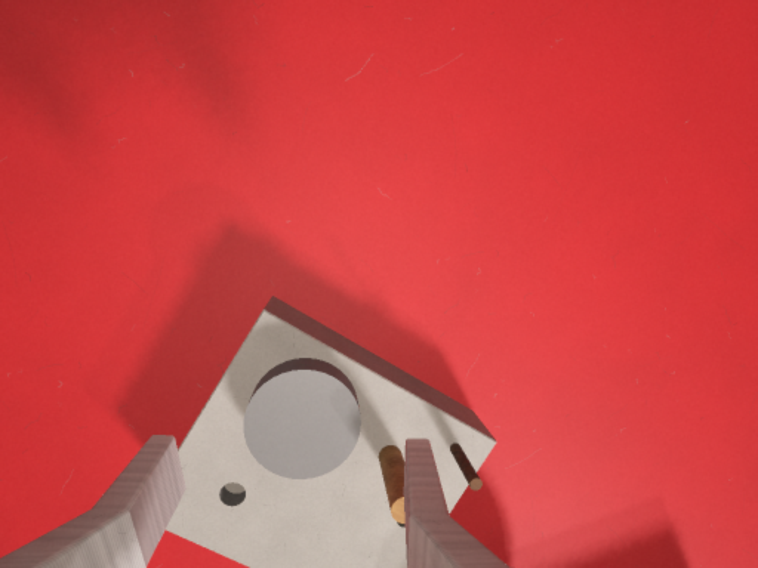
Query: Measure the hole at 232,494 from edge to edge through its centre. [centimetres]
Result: 0.9
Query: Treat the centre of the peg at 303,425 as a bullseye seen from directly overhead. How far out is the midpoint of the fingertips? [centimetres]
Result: 1.2
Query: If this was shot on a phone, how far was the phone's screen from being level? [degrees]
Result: 11
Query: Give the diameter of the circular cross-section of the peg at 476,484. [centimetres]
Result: 0.4
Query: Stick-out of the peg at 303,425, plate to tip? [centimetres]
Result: 1.3
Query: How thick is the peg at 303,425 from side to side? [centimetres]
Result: 3.9
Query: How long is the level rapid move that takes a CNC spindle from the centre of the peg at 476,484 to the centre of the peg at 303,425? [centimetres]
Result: 5.9
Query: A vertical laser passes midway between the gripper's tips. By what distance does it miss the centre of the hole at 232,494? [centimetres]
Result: 5.0
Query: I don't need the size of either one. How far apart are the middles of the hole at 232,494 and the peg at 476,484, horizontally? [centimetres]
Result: 8.3
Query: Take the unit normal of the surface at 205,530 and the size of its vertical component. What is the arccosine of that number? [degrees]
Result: 0
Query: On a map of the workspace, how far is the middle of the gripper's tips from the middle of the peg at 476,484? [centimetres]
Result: 6.4
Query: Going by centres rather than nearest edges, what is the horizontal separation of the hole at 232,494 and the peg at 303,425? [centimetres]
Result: 4.1
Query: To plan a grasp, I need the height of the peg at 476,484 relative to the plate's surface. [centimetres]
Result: 2.4
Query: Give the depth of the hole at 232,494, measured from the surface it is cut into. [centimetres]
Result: 0.8
